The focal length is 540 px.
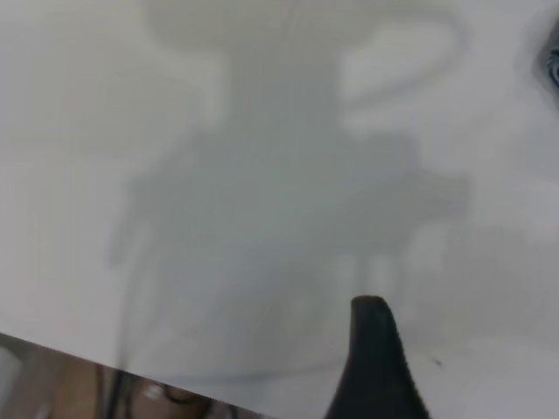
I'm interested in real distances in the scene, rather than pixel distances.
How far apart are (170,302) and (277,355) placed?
0.204ft

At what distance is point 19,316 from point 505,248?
0.24 m

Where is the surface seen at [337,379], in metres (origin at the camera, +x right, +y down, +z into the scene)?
(0.031, 0.091, 0.288)

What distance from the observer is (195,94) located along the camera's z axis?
240 millimetres

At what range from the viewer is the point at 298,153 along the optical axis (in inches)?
9.78

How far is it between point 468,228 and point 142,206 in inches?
6.22

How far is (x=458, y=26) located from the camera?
9.36 inches

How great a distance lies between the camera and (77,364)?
305 millimetres

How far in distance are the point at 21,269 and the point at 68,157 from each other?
6.4cm

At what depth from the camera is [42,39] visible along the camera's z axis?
0.762 ft

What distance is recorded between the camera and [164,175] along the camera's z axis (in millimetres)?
251

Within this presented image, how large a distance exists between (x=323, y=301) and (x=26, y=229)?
0.15 m

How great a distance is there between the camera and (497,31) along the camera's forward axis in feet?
0.78

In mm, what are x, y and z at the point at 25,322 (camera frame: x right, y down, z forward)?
(-128, 57, 275)

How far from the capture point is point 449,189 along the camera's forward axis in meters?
0.26

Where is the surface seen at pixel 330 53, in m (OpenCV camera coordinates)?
(0.023, -0.069, 0.238)

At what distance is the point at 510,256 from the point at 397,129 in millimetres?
88

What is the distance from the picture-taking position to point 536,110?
25.0 centimetres
